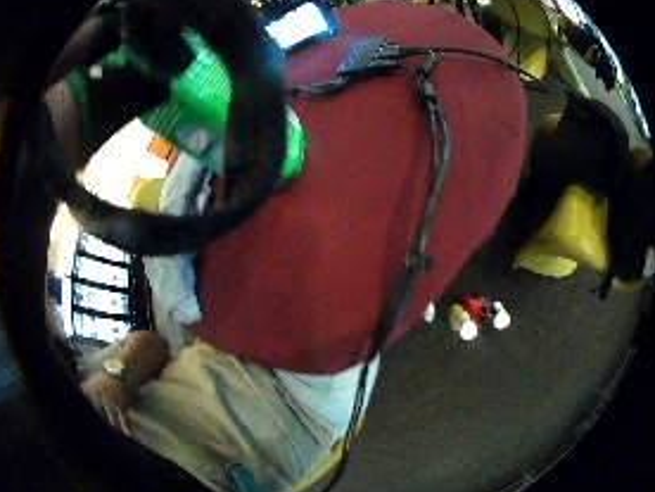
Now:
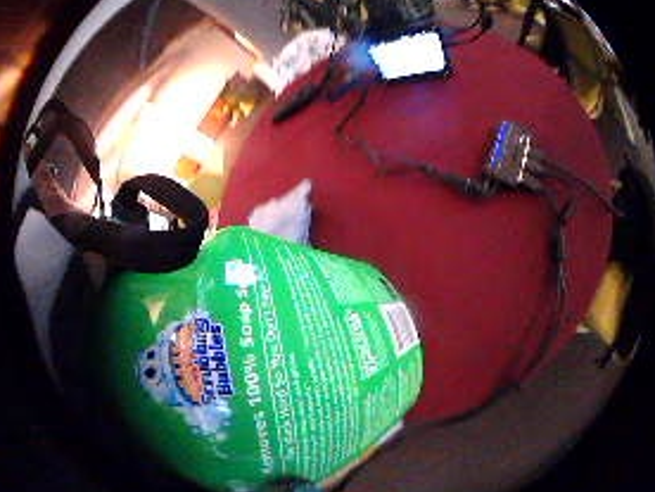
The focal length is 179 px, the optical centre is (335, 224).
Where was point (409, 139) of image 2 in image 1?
[290, 81]
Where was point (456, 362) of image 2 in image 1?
[328, 237]
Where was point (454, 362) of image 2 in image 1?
[325, 238]
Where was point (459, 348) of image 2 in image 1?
[327, 218]
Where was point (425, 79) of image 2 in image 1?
[314, 42]
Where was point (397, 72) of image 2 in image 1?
[289, 42]
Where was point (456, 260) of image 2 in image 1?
[315, 140]
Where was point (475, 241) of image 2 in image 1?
[332, 119]
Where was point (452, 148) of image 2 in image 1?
[320, 74]
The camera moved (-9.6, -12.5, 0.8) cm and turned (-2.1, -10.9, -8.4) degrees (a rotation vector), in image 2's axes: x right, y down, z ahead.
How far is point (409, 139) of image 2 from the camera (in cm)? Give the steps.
Match in image 1: (290, 81)
Lens distortion: too large to triangulate
Depth by eye: about 22.4 cm
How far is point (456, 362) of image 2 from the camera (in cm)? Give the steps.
Match in image 1: (328, 237)
Lens distortion: too large to triangulate
Depth by eye: about 11.9 cm
